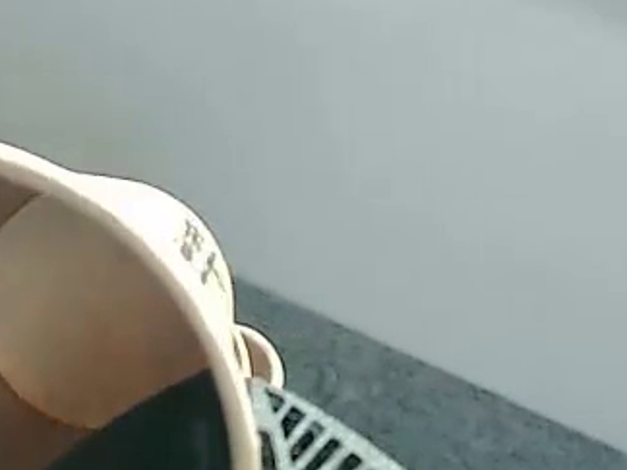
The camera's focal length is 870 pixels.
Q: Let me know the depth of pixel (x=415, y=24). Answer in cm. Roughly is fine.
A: Pixel (x=415, y=24) sits 39 centimeters from the camera.
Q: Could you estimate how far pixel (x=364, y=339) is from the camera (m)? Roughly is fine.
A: The range from the camera to pixel (x=364, y=339) is 0.48 meters.
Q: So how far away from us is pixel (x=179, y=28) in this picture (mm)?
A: The camera is separated from pixel (x=179, y=28) by 432 millimeters.
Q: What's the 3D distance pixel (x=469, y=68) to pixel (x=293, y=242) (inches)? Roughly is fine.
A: Pixel (x=293, y=242) lies at a distance from pixel (x=469, y=68) of about 5 inches.
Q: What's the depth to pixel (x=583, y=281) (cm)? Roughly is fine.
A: The z-distance from the camera to pixel (x=583, y=281) is 43 centimeters.
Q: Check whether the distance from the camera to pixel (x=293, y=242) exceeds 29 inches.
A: nope
